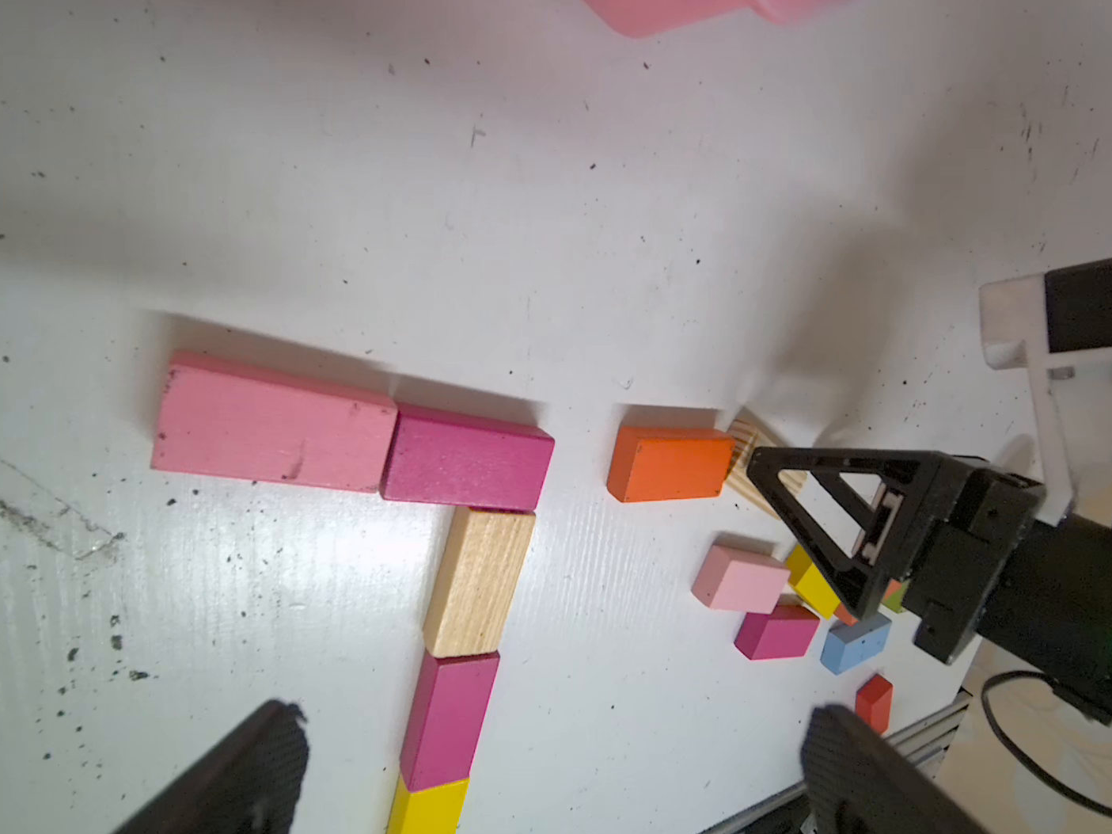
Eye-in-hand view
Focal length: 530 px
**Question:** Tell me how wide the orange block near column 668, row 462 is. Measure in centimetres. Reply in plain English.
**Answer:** From the image, the width of the orange block near column 668, row 462 is estimated at 3.2 centimetres.

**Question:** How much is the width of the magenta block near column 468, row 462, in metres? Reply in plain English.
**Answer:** Edge to edge, the magenta block near column 468, row 462 spans 0.030 metres.

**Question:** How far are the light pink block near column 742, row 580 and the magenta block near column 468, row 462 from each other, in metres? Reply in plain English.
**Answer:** The magenta block near column 468, row 462 lies at a distance from the light pink block near column 742, row 580 of about 0.186 metres.

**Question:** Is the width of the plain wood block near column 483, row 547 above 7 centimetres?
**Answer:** No

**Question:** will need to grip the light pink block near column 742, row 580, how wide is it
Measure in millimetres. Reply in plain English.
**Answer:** From the image, the width of the light pink block near column 742, row 580 is estimated at 33 millimetres.

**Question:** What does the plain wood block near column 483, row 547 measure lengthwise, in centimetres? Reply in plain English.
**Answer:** The true length of the plain wood block near column 483, row 547, not its pixel size, is 6.0 centimetres.

